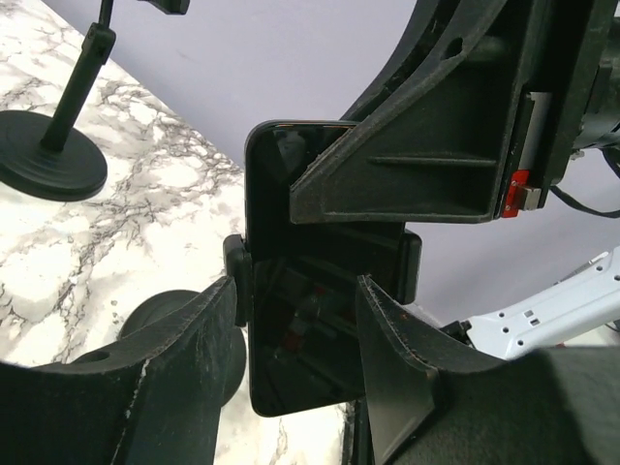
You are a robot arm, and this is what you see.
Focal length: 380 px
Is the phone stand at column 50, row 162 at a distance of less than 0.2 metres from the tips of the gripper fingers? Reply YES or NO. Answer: NO
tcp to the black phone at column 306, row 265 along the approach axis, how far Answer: About 1.5 centimetres
